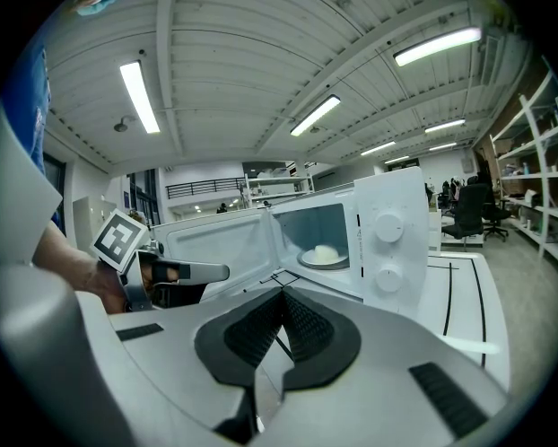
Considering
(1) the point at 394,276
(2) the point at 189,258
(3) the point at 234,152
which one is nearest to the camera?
(1) the point at 394,276

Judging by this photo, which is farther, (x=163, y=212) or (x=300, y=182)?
(x=163, y=212)

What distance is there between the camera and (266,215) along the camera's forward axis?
18.57 inches

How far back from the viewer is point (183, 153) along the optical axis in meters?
2.613

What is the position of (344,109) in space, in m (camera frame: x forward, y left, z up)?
(2.146, -1.370, 2.406)

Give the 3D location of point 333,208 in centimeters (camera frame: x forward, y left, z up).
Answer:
(54.5, -22.9, 6.2)

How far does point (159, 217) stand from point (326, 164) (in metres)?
8.240

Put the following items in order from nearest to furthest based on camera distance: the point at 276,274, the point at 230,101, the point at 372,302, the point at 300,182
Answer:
the point at 372,302 → the point at 276,274 → the point at 230,101 → the point at 300,182

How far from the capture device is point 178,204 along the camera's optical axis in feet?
21.329

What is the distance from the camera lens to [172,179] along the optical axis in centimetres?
622.7

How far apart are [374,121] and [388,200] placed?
3.850 meters

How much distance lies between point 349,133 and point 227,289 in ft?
13.769

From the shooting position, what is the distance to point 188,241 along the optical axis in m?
0.312

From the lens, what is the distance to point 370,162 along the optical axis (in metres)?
4.115

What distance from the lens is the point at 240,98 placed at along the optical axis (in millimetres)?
1653

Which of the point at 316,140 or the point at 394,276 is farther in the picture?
the point at 316,140

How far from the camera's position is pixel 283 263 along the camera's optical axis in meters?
0.477

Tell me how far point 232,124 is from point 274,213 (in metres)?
2.828

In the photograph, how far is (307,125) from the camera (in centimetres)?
213.5

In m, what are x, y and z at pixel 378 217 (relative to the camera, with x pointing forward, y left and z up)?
(0.151, -0.128, 0.007)

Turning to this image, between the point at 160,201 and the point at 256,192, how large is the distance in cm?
614.3

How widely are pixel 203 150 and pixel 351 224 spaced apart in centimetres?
380.7

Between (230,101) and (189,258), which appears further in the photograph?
(230,101)
